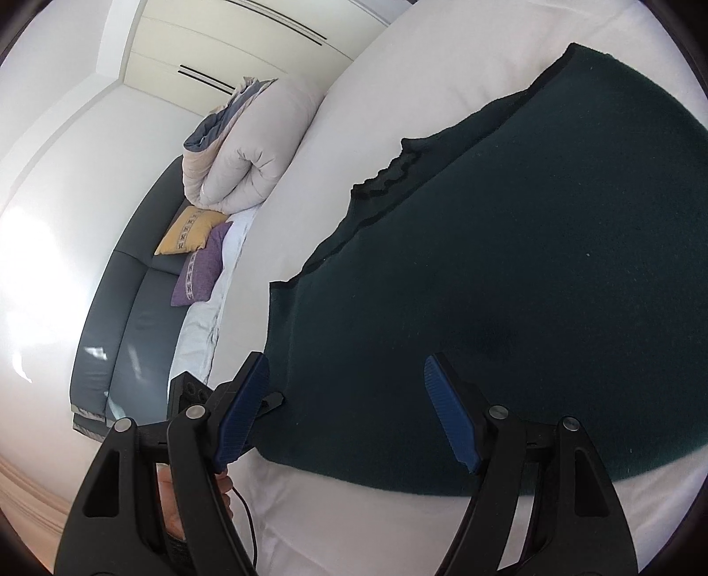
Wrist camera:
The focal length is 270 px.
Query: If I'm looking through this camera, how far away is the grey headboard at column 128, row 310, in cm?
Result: Roughly 128.9 centimeters from the viewpoint.
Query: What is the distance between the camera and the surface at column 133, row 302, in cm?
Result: The depth is 132.4 centimeters.
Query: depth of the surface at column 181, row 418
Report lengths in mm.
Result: Close to 67 millimeters.
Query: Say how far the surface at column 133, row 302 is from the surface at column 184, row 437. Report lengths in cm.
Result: Roughly 183.5 centimeters.
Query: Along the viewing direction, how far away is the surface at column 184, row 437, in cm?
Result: About 5.9 centimeters.
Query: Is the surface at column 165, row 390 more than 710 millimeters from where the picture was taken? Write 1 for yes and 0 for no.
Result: 1
